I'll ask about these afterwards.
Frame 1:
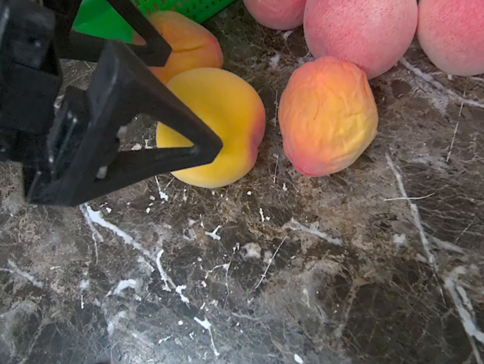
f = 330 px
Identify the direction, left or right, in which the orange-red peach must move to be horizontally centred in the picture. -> left
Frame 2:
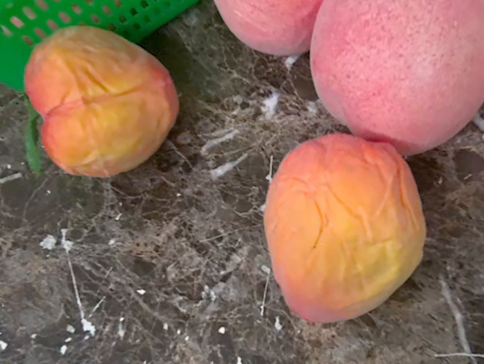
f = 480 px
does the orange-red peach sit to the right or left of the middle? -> right
